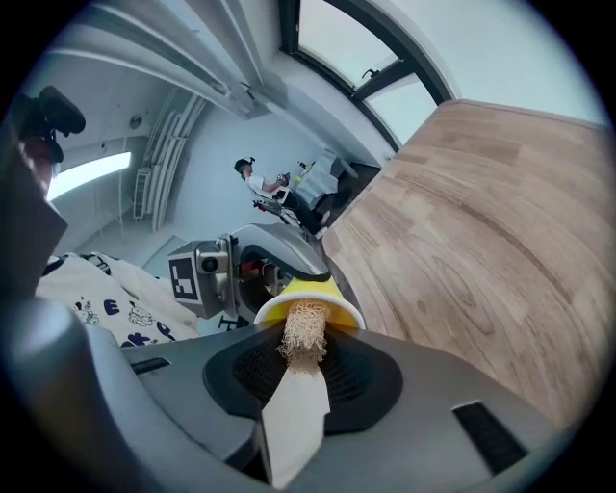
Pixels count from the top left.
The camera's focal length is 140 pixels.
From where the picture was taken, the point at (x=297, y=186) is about 5.8 ft away.
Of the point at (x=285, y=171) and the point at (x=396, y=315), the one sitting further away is the point at (x=285, y=171).
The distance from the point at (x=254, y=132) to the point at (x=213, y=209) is 5.1 ft.
